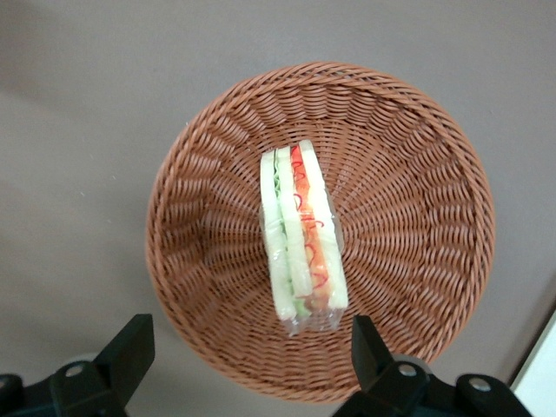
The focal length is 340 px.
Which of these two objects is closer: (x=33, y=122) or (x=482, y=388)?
(x=482, y=388)

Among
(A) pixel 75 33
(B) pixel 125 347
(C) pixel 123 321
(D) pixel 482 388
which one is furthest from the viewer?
(C) pixel 123 321

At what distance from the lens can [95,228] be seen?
0.333 m

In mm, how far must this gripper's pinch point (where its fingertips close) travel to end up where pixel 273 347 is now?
181

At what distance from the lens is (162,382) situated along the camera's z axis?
1.170 feet

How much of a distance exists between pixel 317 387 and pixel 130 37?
0.365m

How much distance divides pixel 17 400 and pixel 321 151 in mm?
266

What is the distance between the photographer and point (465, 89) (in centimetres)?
31.7

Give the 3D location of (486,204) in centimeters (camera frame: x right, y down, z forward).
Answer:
(17.0, -0.7, 27.5)

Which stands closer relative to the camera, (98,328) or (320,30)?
(320,30)

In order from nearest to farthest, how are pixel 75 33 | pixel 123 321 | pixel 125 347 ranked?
1. pixel 125 347
2. pixel 75 33
3. pixel 123 321

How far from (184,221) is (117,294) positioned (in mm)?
117

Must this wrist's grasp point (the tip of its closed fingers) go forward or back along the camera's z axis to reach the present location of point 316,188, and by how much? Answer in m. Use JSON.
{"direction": "forward", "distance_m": 0.090}

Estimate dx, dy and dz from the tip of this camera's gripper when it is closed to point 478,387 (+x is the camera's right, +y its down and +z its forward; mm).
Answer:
(67, -4, -71)

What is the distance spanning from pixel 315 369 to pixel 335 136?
0.219 meters

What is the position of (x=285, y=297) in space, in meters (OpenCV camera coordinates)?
(0.003, 0.055, 0.218)

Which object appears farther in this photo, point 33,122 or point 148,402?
point 148,402

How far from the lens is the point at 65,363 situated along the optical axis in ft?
1.157

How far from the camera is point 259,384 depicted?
300 millimetres

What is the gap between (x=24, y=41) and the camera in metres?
0.309

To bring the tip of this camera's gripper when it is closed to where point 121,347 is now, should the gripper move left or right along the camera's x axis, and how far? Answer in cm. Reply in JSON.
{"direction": "left", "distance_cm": 4.4}

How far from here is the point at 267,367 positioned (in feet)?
1.026

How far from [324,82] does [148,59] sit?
0.170 m

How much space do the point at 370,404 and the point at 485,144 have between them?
32.0 centimetres

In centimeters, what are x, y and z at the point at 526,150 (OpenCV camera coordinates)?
(24.0, -6.1, 32.6)

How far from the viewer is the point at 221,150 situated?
30.2 centimetres

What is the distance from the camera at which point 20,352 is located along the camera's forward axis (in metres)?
0.351
